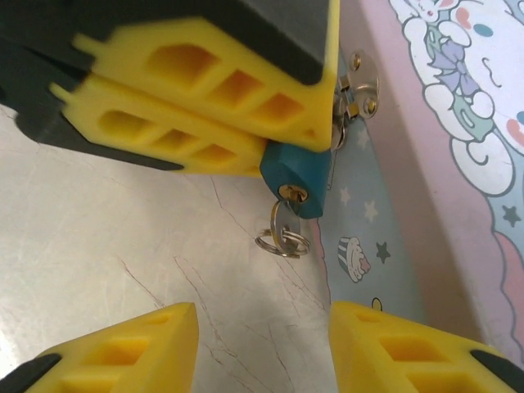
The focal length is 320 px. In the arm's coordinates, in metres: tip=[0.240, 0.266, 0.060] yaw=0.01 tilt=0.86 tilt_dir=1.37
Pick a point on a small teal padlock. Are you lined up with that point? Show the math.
Small teal padlock: at (296, 183)
Spot straight below the gripper: (236, 321)
Error right in the picture ~ 0.004 m
Error up in the picture ~ 0.033 m
Picture right, in the arm's axes = (cos(yaw), sin(yaw)) = (cos(0.01), sin(0.01)) = (1.000, 0.010)
Picture up, in the arm's axes = (-sin(yaw), cos(yaw)) = (-0.010, 1.000)
Move = error right * picture right + error up * picture up = 0.004 * (1.000, 0.010) + 0.033 * (-0.010, 1.000) = (0.004, 0.033) m
New position = tip + move = (0.240, 0.266) + (0.004, 0.033) = (0.244, 0.299) m
Distance to move = sqrt(0.004**2 + 0.033**2) = 0.033 m
Lined up (within 0.02 m)? 0.033 >= 0.02, so no
